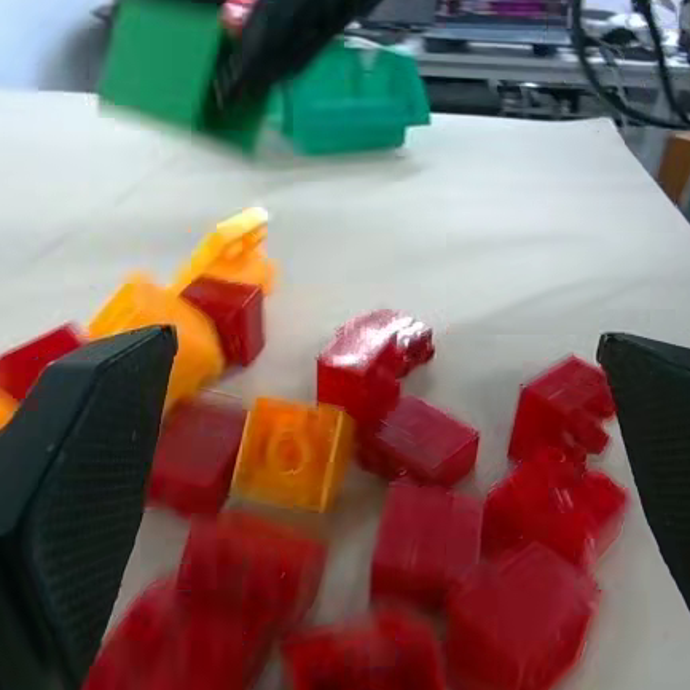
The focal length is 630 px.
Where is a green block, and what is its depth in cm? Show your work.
Location: (169, 42)
Edges: (171, 125), (212, 6)
Apparent size = √((212 − 171)² + (125 − 6)²) = 126 px
True size ≈ 3.5 cm
Distance = focal length × true size ÷ apparent size = 630 × 3.5 ÷ 126 = 17.5 cm
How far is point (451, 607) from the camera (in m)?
0.158
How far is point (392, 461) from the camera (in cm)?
21.5
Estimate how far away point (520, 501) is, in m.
0.191
